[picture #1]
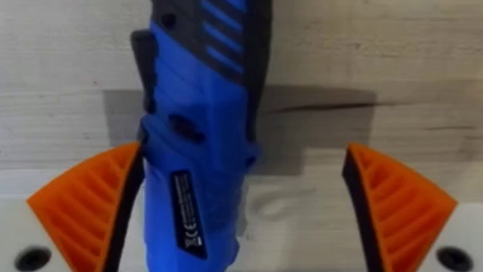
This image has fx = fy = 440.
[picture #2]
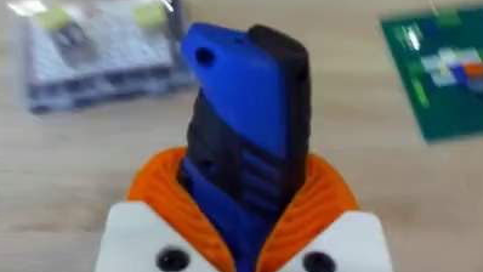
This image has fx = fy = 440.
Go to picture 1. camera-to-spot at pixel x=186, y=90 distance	18 centimetres
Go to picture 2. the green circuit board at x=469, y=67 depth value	58 centimetres
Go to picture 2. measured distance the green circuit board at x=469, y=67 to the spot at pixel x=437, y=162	15 centimetres
